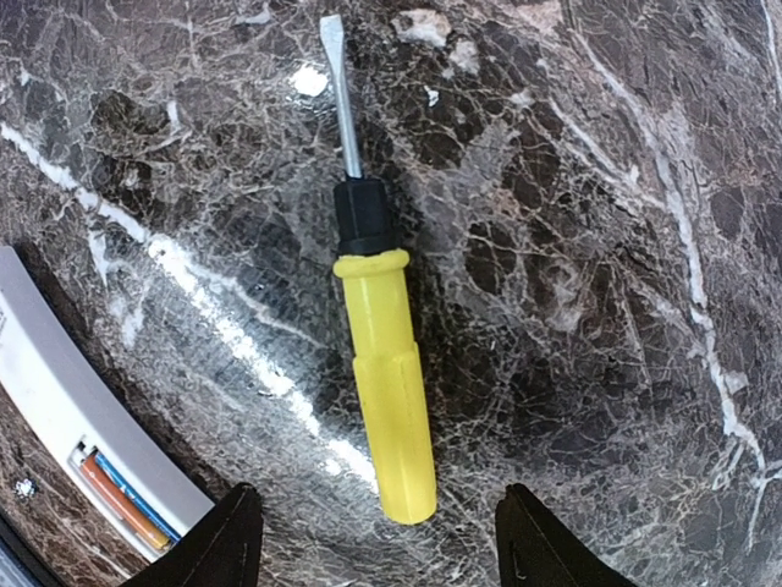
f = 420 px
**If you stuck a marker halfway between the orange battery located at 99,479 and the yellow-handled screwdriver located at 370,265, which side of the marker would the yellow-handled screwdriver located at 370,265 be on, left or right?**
right

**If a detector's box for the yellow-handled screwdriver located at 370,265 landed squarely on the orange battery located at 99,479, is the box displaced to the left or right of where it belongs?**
left

